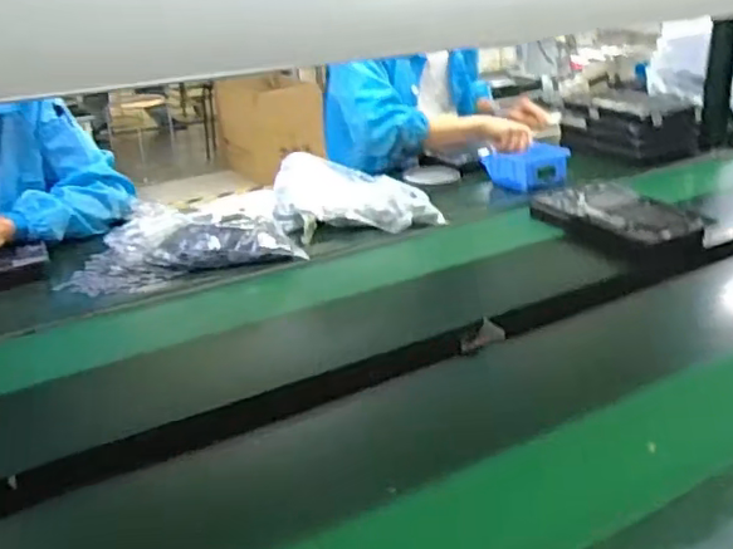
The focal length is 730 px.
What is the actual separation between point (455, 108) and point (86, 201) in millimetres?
918

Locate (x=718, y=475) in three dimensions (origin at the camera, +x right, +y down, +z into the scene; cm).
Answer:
(31.0, 17.4, 67.2)

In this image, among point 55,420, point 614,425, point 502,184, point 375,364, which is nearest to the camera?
point 614,425

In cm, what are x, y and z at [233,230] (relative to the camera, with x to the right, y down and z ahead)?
(-20.2, -6.9, 109.9)

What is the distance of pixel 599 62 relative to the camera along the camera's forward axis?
6.736ft

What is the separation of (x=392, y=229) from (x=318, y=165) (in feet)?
0.59

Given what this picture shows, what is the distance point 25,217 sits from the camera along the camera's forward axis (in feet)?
3.69

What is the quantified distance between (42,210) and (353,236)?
0.50m

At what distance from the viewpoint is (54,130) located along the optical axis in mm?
1184

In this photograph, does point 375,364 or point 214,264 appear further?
point 214,264

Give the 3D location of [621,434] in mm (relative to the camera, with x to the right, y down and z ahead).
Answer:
(250, 154, 742)

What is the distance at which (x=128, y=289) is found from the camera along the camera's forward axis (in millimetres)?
1046

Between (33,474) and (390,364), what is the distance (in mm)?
395

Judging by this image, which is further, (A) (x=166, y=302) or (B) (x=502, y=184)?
(B) (x=502, y=184)

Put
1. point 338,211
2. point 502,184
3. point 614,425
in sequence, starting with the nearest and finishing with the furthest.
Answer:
point 614,425 < point 338,211 < point 502,184

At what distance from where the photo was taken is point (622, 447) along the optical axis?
28.43 inches

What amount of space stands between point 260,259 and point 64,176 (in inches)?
15.36

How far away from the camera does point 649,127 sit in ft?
4.76

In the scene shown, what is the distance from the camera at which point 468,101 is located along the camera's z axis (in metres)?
1.79

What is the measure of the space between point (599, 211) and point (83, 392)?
2.792 ft

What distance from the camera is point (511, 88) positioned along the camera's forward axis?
7.082ft

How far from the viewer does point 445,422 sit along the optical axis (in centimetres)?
91.1

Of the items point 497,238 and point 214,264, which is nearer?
point 214,264
